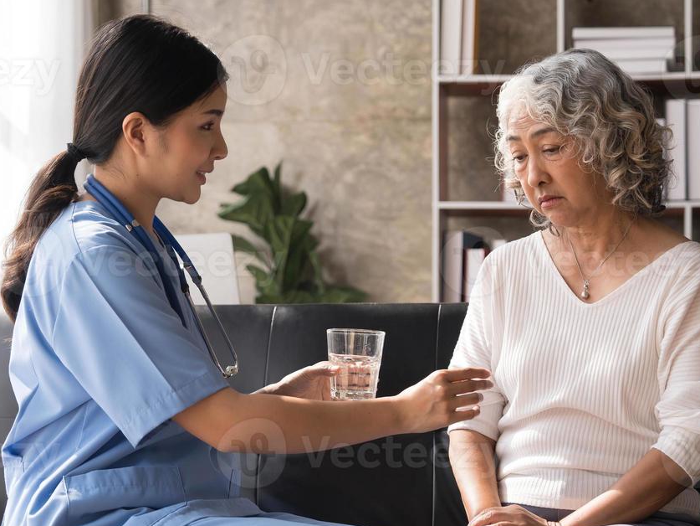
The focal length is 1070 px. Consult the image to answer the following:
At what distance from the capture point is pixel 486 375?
167cm

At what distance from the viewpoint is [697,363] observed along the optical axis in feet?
5.84

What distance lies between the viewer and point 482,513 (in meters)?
1.74

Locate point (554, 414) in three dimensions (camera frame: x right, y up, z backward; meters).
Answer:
(0.35, -0.26, -1.86)

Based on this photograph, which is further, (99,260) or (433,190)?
(433,190)

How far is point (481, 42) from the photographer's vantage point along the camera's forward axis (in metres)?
4.15

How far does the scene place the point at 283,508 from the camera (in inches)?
84.4

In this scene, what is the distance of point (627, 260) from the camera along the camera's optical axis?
194 cm

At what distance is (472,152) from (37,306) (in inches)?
110

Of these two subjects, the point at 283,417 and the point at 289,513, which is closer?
the point at 283,417

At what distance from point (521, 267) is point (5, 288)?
3.06ft

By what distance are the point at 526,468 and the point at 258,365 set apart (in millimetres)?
646

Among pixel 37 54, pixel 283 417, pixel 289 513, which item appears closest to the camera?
pixel 283 417

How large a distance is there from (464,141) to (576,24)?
0.60 m

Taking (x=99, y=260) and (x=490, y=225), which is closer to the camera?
(x=99, y=260)

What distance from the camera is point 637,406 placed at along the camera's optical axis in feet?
5.99

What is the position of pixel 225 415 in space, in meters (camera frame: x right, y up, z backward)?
(-0.17, -0.21, -1.45)

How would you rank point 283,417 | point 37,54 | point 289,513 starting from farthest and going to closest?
point 37,54 > point 289,513 > point 283,417

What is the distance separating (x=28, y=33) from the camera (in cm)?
351

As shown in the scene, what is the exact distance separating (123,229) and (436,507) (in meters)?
0.91

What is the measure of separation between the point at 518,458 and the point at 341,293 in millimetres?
2194

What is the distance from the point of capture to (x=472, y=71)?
12.5 feet

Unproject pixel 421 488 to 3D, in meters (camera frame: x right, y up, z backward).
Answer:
(0.14, -0.45, -2.14)
